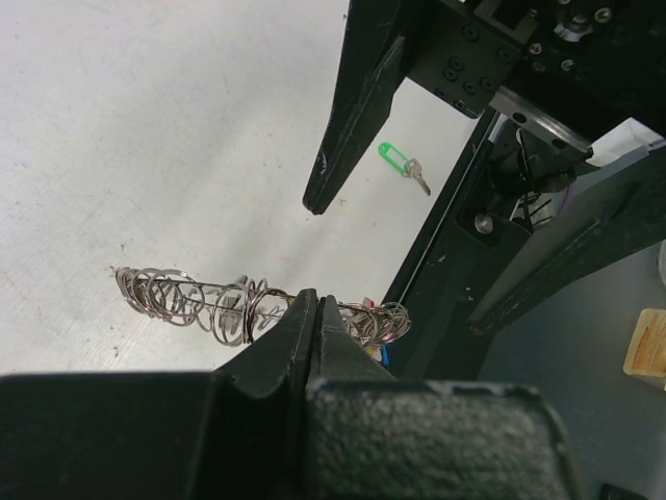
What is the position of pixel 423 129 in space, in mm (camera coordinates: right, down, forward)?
(126, -171, 559)

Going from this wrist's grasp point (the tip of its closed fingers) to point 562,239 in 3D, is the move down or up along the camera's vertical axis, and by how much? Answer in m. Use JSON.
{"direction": "up", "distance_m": 0.022}

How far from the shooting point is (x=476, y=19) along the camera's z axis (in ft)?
0.466

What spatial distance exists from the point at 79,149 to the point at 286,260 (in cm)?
24.3

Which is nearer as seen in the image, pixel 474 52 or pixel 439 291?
pixel 474 52

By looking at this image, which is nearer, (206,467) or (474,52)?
(206,467)

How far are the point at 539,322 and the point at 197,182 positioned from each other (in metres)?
0.488

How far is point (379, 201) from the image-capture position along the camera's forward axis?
0.519 meters

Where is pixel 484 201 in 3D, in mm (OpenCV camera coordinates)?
(211, -73, 562)

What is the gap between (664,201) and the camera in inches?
4.66

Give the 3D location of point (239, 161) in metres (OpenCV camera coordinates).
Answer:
(-0.104, -0.106, 0.468)

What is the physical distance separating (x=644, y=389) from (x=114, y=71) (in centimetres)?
83.3

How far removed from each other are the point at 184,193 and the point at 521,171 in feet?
1.338

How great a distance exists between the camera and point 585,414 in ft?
1.866

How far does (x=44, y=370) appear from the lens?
0.375m

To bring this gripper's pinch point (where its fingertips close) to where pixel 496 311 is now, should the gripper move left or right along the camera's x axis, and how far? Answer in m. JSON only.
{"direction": "right", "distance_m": 0.070}

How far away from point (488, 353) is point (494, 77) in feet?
1.470

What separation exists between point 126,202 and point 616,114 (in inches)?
16.49

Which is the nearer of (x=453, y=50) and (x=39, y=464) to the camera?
(x=39, y=464)

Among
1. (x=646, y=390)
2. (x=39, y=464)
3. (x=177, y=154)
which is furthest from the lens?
(x=646, y=390)

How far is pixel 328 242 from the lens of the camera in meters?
0.487

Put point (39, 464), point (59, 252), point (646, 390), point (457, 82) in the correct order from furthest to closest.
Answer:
point (646, 390)
point (59, 252)
point (457, 82)
point (39, 464)

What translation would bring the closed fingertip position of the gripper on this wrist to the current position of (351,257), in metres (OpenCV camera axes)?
(0.029, -0.013, 0.343)

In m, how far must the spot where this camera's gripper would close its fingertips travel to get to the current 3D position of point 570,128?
0.122

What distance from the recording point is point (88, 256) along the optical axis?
1.320 feet

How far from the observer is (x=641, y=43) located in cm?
11.6

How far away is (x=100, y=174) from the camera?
0.418 m
